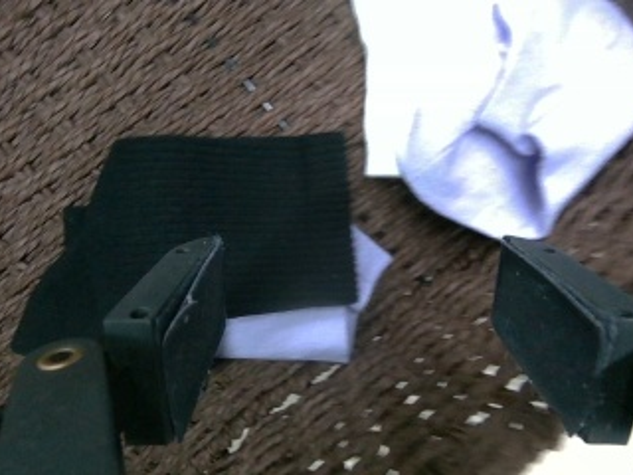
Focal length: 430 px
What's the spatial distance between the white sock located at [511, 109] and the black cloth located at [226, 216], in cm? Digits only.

12.1

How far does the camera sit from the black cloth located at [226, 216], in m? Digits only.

0.169

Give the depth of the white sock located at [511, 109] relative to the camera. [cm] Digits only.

17.0

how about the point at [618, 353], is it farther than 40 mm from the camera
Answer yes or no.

yes

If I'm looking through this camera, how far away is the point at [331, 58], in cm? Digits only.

19.5

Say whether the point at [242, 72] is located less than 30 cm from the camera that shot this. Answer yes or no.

yes

